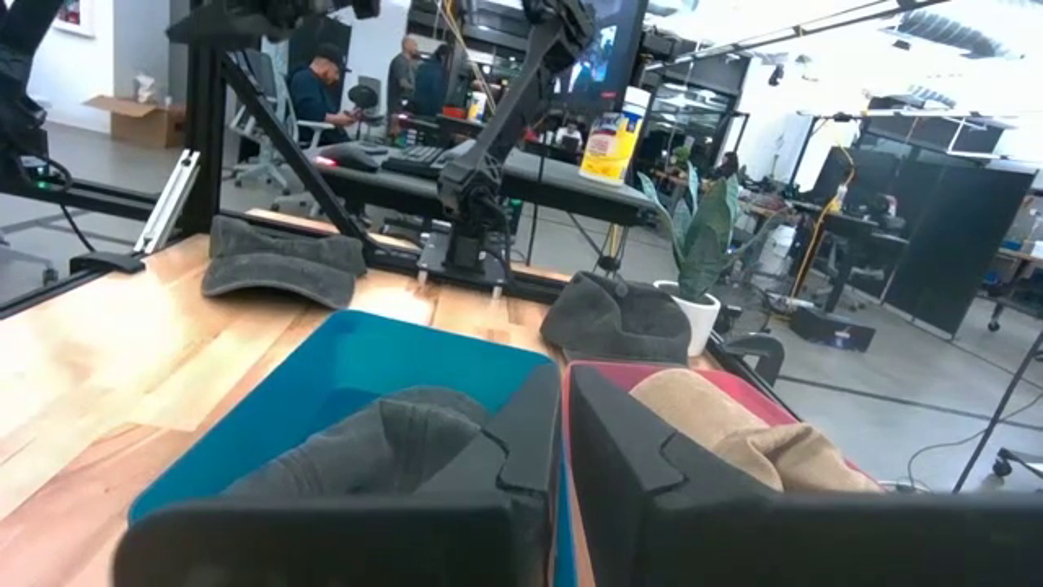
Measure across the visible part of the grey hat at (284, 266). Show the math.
Actual size ≈ 16.3 cm
Edge pixels: (210, 255), (355, 278)
Size in pixels = √((355 − 210)² + (278 − 255)²) = 147 px
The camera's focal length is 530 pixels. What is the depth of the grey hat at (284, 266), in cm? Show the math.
Distance = focal length × actual size ÷ size in pixels = 530 × 16.3 ÷ 147 = 58.8 cm
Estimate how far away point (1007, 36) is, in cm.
406.4
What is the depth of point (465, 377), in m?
0.441
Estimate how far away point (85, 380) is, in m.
0.378
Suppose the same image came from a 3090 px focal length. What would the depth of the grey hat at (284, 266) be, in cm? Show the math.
Distance = focal length × actual size ÷ size in pixels = 3090 × 16.3 ÷ 147 = 342.6 cm
